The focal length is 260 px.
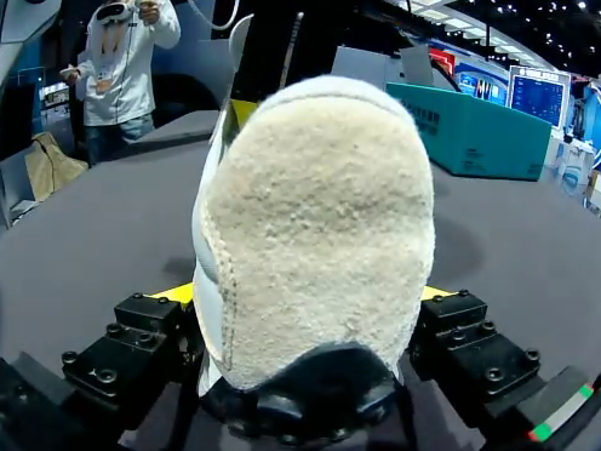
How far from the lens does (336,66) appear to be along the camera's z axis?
217.9cm

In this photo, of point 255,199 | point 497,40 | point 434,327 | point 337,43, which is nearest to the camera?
point 255,199

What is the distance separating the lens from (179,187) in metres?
0.281

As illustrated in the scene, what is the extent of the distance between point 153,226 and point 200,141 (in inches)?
12.25

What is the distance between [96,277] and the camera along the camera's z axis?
0.144 meters

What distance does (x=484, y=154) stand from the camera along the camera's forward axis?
356 mm

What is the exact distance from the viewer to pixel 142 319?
6.7 centimetres

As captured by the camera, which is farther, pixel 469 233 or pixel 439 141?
pixel 439 141

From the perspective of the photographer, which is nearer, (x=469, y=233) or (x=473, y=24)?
(x=469, y=233)

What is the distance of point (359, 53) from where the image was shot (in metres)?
2.133

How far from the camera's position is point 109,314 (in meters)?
0.121

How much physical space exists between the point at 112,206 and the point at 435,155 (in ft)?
1.696

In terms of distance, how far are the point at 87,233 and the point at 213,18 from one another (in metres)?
2.888

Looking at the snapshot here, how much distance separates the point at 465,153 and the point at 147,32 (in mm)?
1350

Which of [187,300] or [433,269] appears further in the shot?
[433,269]

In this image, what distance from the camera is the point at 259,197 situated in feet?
0.172

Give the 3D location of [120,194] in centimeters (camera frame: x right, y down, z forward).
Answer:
(-21.5, -2.9, 25.2)

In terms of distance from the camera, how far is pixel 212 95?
7.312 ft

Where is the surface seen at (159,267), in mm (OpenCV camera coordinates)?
(-102, 33, 166)

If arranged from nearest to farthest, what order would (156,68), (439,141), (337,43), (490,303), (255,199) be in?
(255,199), (337,43), (490,303), (439,141), (156,68)

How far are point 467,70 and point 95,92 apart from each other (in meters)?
6.224

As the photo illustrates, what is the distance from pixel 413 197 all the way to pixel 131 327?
0.090m

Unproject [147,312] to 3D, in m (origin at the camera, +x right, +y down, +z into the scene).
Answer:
(-0.049, 0.030, 0.069)
